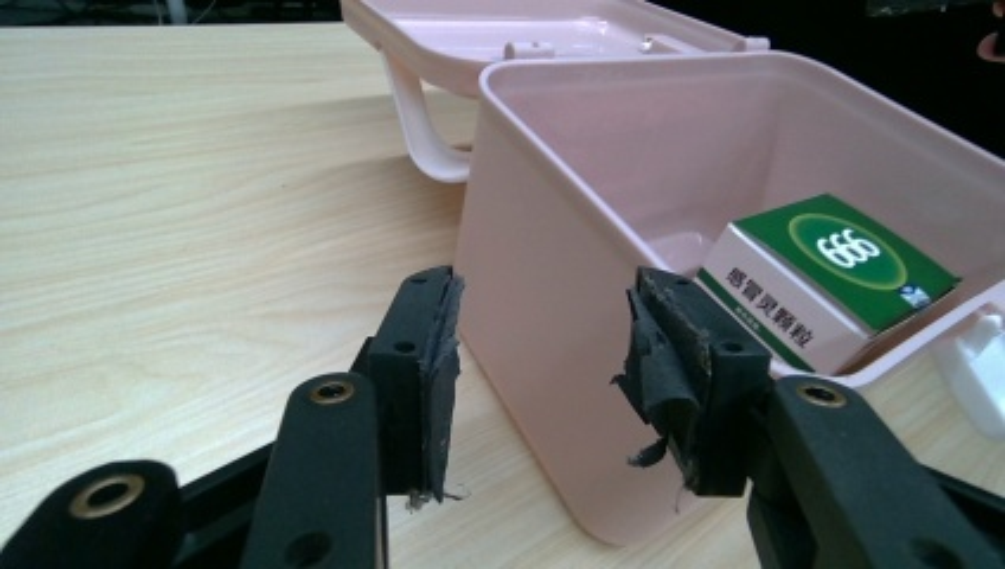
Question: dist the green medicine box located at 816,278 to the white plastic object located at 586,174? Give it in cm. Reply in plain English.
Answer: I'd say 11.3 cm.

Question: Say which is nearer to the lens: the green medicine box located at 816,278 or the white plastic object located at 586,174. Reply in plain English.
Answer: The green medicine box is closer.

